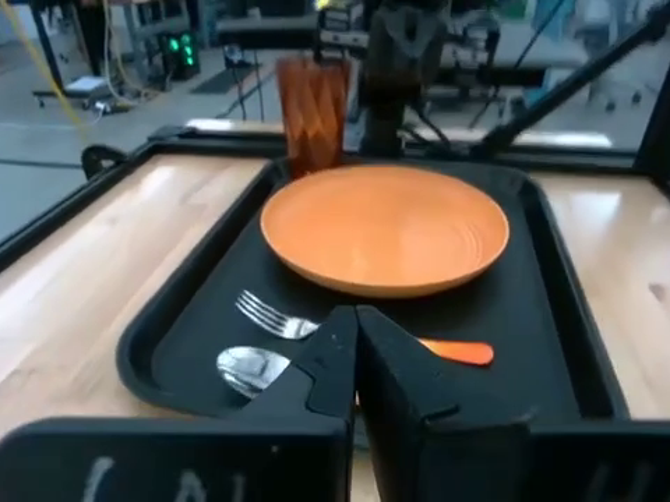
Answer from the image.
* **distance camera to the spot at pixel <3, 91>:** 192 in.
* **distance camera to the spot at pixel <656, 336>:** 15 in.
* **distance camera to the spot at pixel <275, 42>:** 41 in.
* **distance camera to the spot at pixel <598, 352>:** 13 in.
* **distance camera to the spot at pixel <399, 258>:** 18 in.
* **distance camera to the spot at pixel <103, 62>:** 180 in.
